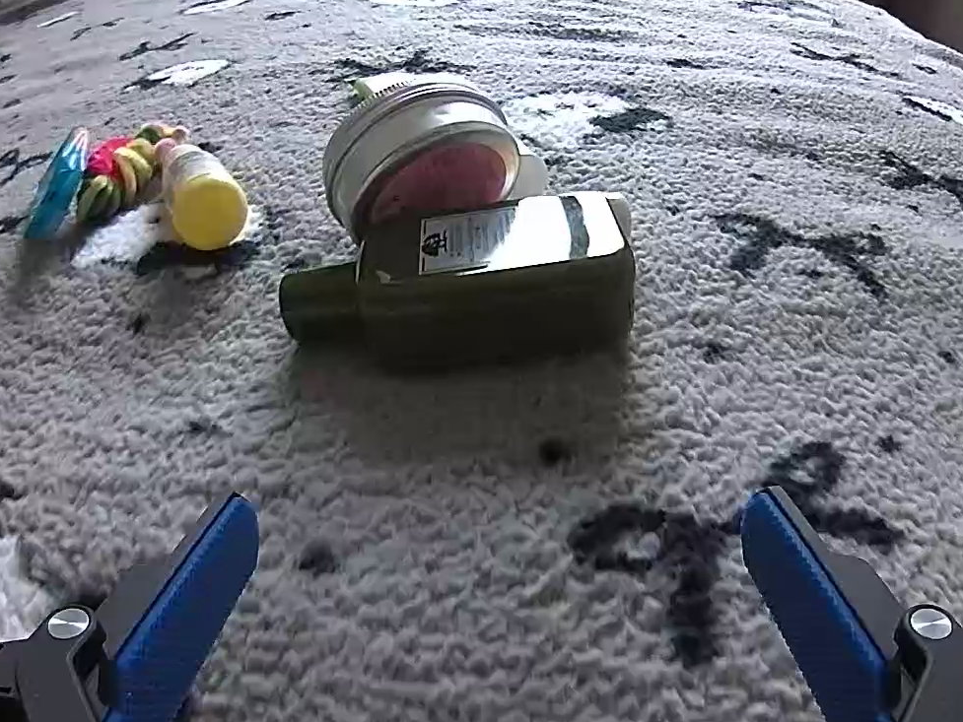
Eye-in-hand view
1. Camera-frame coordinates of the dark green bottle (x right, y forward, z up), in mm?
-5, 166, 13
